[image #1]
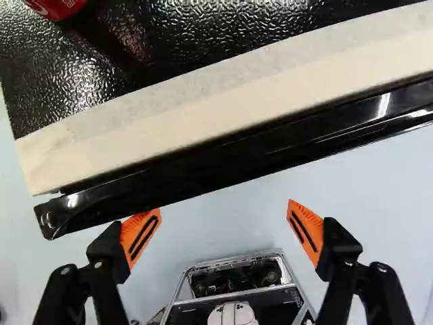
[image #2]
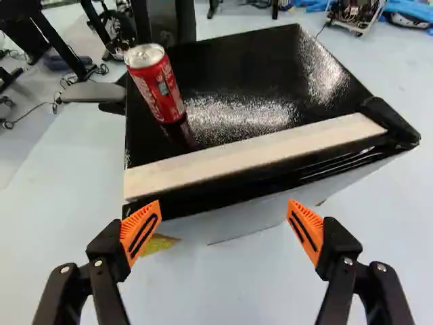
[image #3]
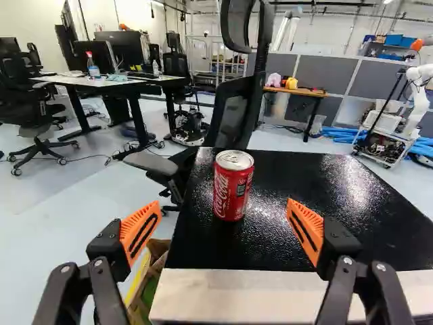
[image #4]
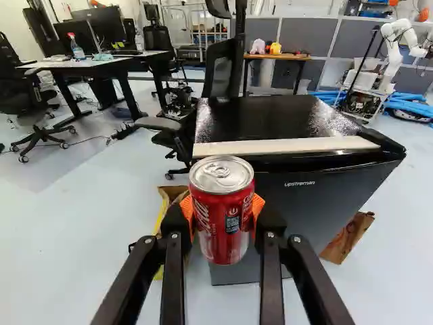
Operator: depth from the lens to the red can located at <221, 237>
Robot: The red can located at <221, 237> sits about 15.0 centimetres away.
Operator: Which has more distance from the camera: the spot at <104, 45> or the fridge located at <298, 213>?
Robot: The spot at <104, 45> is the farther one.
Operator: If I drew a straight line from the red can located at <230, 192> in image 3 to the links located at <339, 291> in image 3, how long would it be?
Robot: It comes to 15.7 centimetres.
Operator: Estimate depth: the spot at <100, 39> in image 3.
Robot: Looks like 177.9 centimetres.
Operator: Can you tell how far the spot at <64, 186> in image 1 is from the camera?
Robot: Roughly 13.5 centimetres from the viewpoint.
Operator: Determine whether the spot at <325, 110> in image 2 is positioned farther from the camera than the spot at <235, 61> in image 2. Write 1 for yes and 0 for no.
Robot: 0
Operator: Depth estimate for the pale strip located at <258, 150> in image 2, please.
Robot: Close to 25.9 centimetres.
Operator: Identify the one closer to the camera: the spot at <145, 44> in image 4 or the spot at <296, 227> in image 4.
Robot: The spot at <296, 227> in image 4 is closer to the camera.
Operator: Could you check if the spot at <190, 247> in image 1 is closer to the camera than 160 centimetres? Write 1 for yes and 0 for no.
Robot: 1
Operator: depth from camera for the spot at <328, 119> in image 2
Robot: Depth: 28.7 centimetres.
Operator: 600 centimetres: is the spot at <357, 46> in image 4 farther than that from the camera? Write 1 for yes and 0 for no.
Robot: 0
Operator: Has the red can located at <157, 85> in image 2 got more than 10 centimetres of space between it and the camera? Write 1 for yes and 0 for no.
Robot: 1
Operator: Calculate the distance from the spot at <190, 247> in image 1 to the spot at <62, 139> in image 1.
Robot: Somewhere around 98.2 centimetres.
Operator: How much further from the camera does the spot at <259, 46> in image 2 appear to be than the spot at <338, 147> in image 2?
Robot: About 15.3 centimetres further away.
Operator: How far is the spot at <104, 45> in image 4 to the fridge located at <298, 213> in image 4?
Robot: Close to 268.9 centimetres.
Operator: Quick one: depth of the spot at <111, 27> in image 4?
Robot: Approximately 175.7 centimetres.
